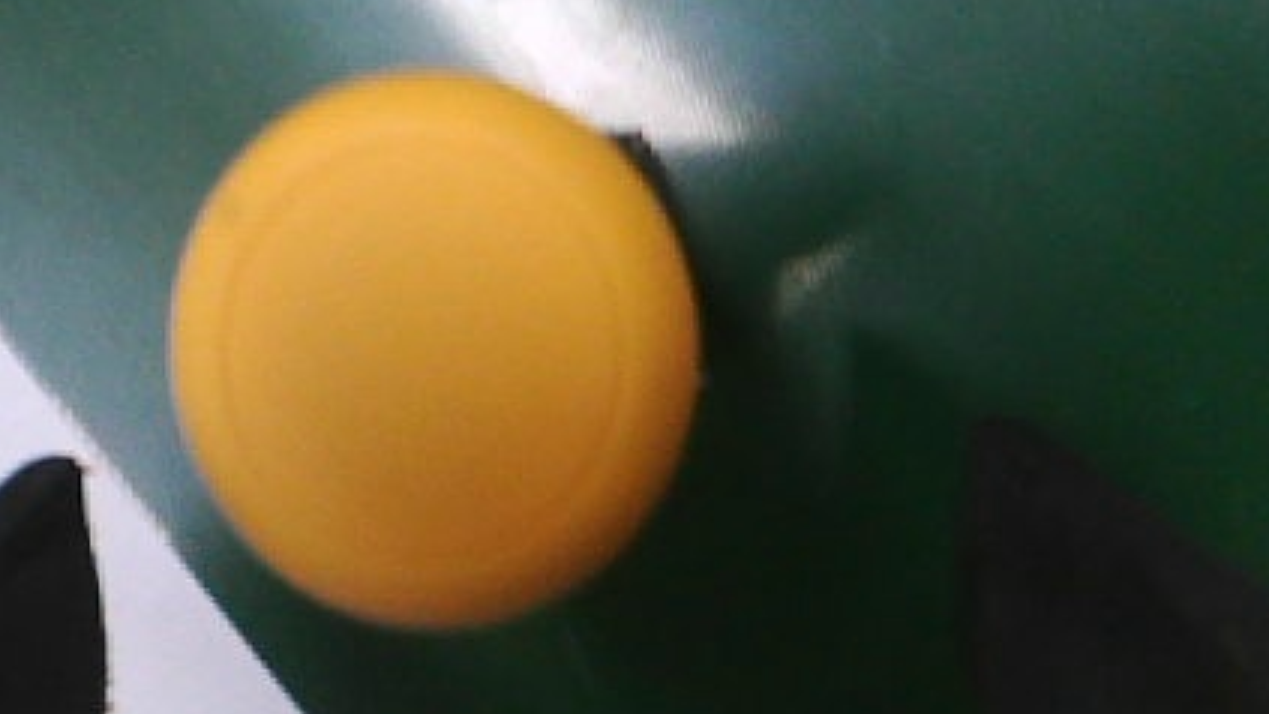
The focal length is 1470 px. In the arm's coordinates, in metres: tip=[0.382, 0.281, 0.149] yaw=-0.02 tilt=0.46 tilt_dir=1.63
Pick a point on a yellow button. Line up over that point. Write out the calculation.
Yellow button: at (433, 322)
Where the gripper would land: (551, 556)
Offset right in the picture ≈ -0.009 m
Offset up in the picture ≈ 0.019 m
Picture right, in the arm's axes = (cos(yaw), sin(yaw)) = (cos(-0.02), sin(-0.02)) = (1.000, -0.020)
Picture up, in the arm's axes = (-sin(yaw), cos(yaw)) = (0.020, 1.000)
Move = offset right · picture right + offset up · picture up = -0.009 · (1.000, -0.020) + 0.019 · (0.020, 1.000) = (-0.009, 0.019) m
Target = tip + move = (0.382, 0.281) + (-0.009, 0.019) = (0.373, 0.300) m
Length of the move = √((-0.009)² + 0.019²) = 0.021 m
Lined up already (within 0.02 m)? 0.021 ≥ 0.02, so no
